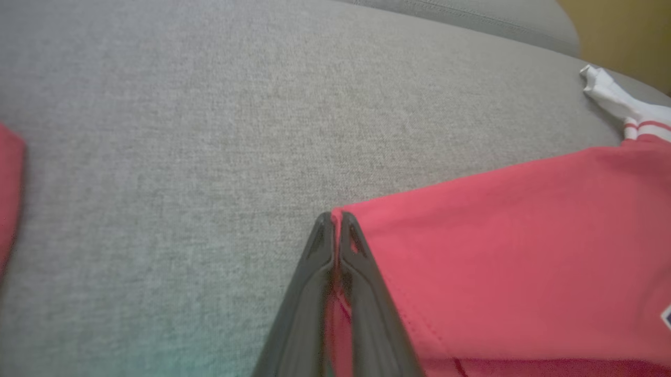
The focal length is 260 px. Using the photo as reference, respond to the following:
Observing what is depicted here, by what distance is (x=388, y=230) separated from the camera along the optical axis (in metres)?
0.107

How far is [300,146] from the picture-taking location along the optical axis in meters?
0.115

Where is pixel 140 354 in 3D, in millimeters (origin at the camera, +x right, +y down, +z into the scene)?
(-55, 44, 70)

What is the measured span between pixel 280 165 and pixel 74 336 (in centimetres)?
8.4

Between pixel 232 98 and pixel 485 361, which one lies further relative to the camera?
pixel 232 98

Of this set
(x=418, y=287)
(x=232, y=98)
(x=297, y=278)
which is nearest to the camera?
(x=297, y=278)

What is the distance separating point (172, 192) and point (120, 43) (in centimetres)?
9.3

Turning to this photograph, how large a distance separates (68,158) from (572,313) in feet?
0.671

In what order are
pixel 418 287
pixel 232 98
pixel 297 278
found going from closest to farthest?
pixel 297 278, pixel 418 287, pixel 232 98

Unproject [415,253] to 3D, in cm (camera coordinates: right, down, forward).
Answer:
(3.3, 2.2, 10.5)

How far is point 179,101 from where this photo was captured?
0.111 metres

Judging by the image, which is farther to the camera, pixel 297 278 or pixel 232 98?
pixel 232 98

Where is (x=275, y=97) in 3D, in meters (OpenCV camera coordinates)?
(-0.030, -0.051, 0.126)

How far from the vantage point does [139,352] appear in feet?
0.229

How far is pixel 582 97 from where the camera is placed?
22.9 centimetres

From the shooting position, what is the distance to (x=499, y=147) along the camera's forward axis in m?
0.151

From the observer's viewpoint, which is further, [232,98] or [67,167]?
[232,98]

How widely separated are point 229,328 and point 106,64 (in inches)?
5.08

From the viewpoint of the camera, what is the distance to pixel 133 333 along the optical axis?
71 mm

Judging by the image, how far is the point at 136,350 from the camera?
70mm

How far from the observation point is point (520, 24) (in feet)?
1.424

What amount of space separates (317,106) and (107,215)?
0.320ft

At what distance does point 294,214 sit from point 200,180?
3.8 cm
